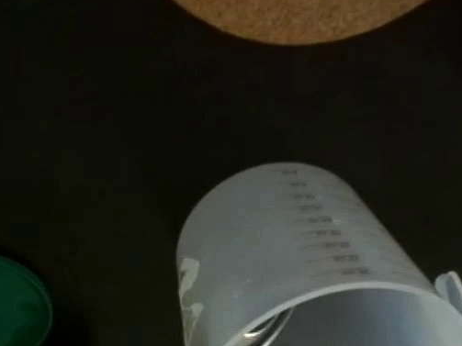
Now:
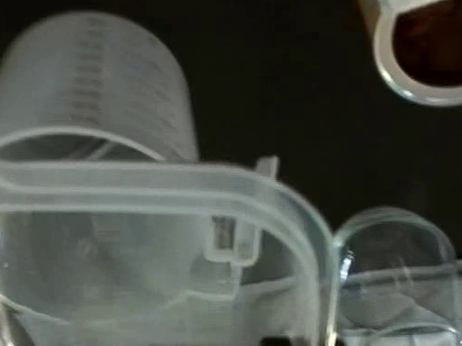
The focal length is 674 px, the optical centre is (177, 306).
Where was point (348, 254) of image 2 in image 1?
out of view
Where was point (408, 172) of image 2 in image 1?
out of view
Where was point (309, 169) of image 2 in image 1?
out of view
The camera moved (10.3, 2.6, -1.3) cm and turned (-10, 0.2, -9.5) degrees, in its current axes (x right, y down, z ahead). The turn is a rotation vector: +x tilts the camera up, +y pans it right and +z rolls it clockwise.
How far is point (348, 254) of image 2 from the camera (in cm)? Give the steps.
Same point in image 1: out of view, so can't triangulate
Depth by eye ≈ 47.1 cm
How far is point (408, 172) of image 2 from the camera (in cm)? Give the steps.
Same point in image 1: out of view, so can't triangulate
Depth by eye ≈ 43.6 cm
